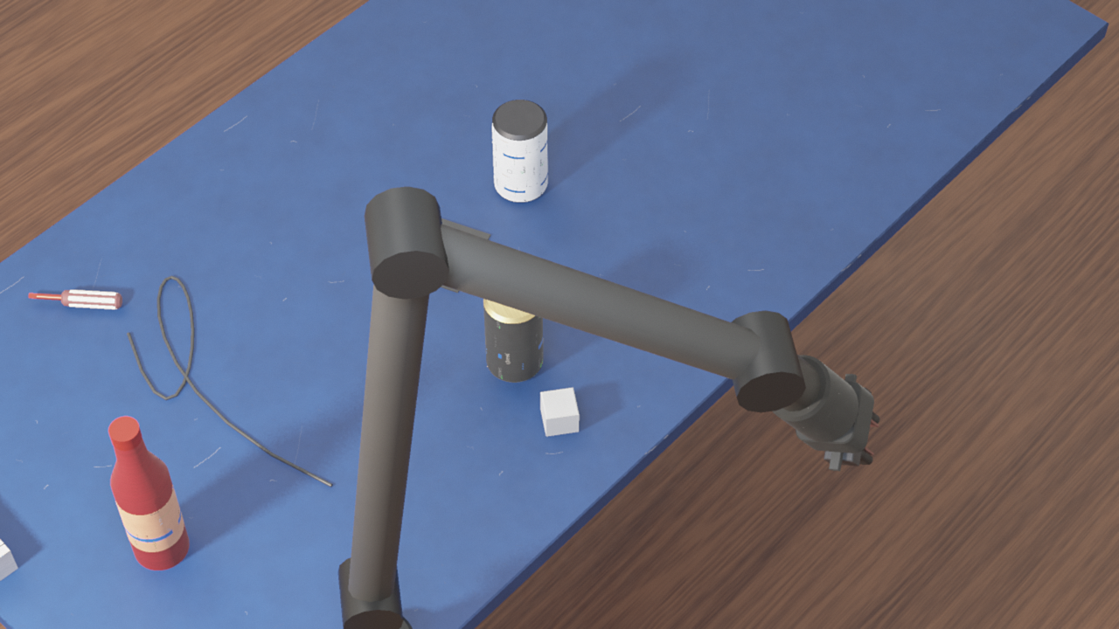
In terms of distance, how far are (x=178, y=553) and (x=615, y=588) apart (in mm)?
918

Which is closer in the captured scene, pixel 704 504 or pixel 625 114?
pixel 625 114

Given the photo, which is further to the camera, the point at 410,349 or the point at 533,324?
the point at 533,324

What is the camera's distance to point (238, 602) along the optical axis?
206.5 cm

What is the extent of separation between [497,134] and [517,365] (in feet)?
0.96

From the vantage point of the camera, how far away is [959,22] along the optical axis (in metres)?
2.59

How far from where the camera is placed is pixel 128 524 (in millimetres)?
2019

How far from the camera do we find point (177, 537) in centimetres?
205.9

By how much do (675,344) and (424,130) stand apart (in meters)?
0.96

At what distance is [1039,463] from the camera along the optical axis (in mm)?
2975

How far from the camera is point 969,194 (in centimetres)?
329.7

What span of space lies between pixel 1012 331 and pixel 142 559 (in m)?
1.59

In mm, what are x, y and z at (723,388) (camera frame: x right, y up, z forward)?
(189, -85, 2246)

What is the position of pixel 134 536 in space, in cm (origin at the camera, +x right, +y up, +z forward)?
(-44.6, -23.3, 203.8)

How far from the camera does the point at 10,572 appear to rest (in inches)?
82.02

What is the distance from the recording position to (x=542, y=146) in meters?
2.33

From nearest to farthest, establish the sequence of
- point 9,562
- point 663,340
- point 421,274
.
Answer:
1. point 421,274
2. point 663,340
3. point 9,562
